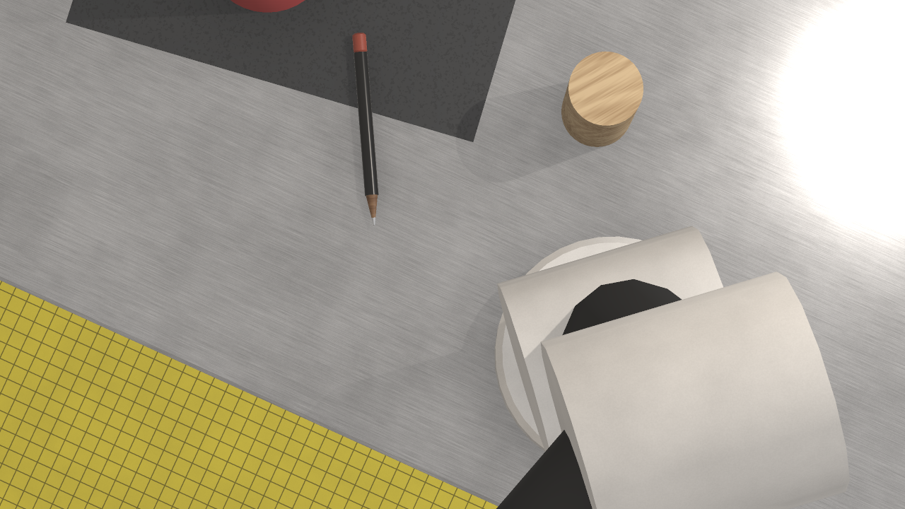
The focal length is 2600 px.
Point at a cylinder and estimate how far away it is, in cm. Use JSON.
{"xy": [602, 98], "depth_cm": 149.1}
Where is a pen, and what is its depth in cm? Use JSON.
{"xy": [365, 121], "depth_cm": 157.1}
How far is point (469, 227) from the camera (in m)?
1.573
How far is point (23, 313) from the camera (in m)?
2.271
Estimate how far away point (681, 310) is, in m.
1.181
